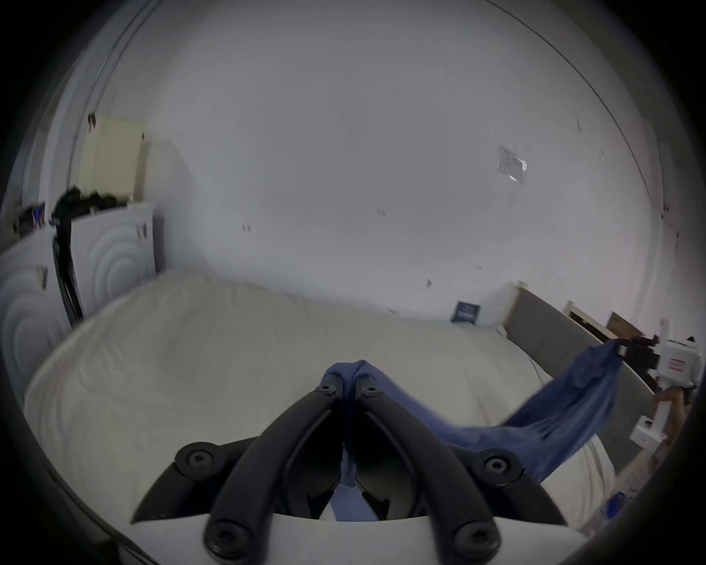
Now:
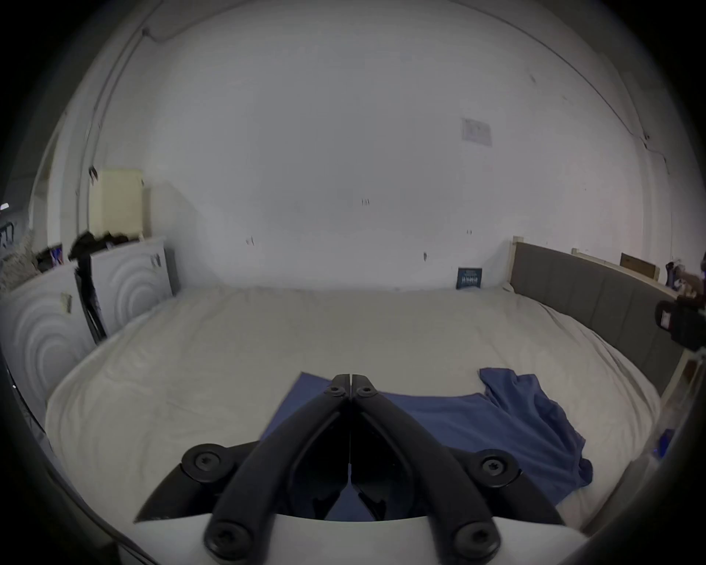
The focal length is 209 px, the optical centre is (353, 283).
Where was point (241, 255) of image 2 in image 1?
[234, 242]
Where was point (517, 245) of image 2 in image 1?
[521, 291]
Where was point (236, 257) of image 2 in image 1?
[229, 243]
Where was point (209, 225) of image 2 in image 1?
[205, 201]
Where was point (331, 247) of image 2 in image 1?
[334, 254]
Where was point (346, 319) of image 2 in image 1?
[340, 346]
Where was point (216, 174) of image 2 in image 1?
[223, 146]
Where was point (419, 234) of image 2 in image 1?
[428, 260]
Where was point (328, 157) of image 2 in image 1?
[352, 155]
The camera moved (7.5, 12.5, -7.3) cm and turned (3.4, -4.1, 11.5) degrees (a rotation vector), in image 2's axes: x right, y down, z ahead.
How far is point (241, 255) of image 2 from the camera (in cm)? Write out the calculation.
Match in image 1: (234, 242)
Lens distortion: too large to triangulate
Depth by eye ~ 108.7 cm
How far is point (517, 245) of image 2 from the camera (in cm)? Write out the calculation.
Match in image 1: (521, 291)
Lens distortion: too large to triangulate
Depth by eye ~ 97.7 cm
